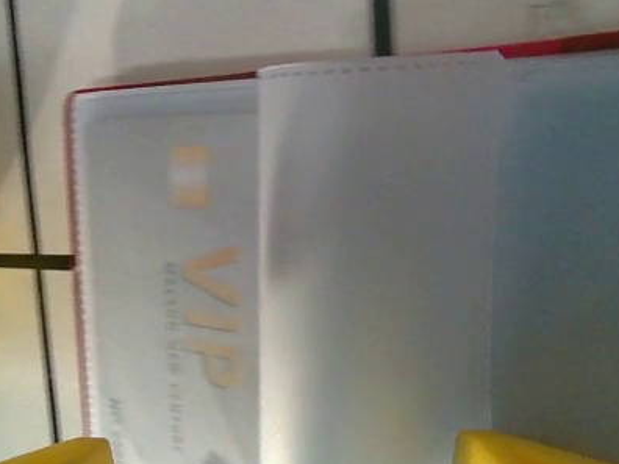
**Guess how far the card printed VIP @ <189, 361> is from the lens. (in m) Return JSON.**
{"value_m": 0.117}

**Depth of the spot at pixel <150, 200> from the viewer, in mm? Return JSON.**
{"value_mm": 117}

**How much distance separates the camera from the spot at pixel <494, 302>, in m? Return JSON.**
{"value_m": 0.091}

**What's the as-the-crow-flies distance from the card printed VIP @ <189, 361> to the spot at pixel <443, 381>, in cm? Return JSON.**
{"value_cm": 4.9}

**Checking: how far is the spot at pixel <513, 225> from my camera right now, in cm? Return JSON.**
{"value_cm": 8.9}

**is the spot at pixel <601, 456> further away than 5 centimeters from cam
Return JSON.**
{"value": true}

